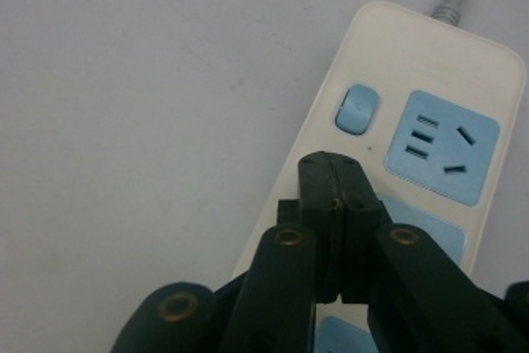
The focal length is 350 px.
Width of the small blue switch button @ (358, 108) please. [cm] 1.2 centimetres.
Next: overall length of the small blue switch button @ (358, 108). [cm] 1.8 centimetres.
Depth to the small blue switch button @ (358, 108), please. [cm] 12.2 centimetres.
